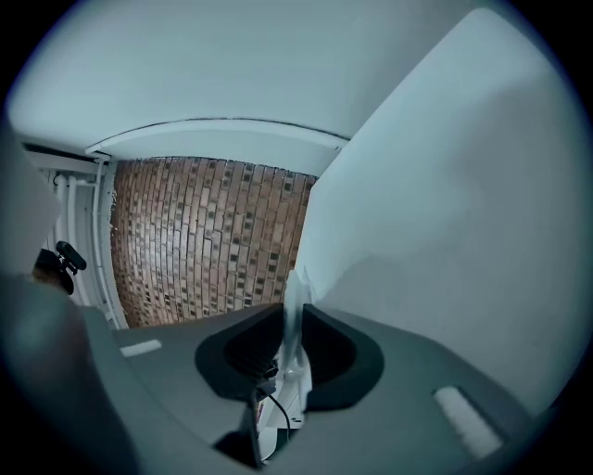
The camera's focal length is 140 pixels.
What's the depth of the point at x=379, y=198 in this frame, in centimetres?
15.6 centimetres, roughly.

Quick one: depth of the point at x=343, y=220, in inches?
10.2 inches.

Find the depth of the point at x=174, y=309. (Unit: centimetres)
Its depth is about 83.9 centimetres.

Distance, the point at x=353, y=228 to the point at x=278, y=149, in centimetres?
About 48.5 centimetres apart.

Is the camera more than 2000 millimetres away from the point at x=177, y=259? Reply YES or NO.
NO

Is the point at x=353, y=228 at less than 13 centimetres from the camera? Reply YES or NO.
NO

